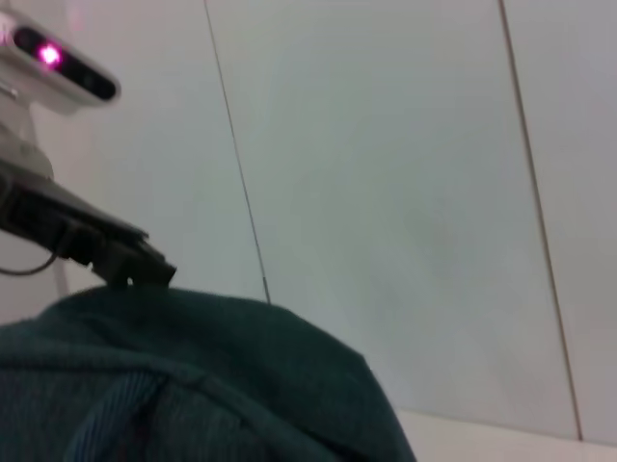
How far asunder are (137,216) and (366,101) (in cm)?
50.9

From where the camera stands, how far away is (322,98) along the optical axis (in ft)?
1.934

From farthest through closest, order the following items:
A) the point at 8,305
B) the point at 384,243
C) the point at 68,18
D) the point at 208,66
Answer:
the point at 8,305 → the point at 68,18 → the point at 208,66 → the point at 384,243

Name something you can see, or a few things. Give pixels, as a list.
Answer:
- bag (193, 375)

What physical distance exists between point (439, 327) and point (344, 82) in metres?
0.251

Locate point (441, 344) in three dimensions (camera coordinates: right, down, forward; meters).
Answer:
(0.117, 0.104, 0.546)

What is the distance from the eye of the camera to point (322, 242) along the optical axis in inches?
24.76

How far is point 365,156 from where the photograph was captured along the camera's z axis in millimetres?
563

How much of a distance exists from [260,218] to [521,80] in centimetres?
35.1

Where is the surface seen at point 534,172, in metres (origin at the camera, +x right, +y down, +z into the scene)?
(0.168, -0.047, 0.451)

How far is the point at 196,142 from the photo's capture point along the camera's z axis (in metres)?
0.767

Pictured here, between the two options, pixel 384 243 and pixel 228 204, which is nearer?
pixel 384 243

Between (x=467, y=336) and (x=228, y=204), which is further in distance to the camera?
(x=228, y=204)

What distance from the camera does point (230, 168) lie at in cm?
72.2

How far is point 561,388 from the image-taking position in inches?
18.59

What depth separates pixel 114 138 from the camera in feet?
3.072

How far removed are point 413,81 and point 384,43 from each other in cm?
4.6

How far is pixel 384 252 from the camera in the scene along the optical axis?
570 millimetres
